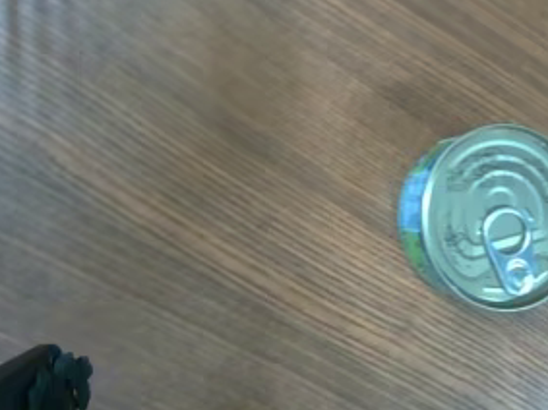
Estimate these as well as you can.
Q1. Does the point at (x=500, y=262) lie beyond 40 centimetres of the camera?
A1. No

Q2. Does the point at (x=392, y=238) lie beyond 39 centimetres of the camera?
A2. No

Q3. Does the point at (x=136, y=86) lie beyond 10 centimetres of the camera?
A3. Yes

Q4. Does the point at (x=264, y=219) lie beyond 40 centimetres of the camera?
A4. No

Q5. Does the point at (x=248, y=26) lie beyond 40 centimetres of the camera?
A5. No

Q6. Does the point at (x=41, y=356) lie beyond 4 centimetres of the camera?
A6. Yes

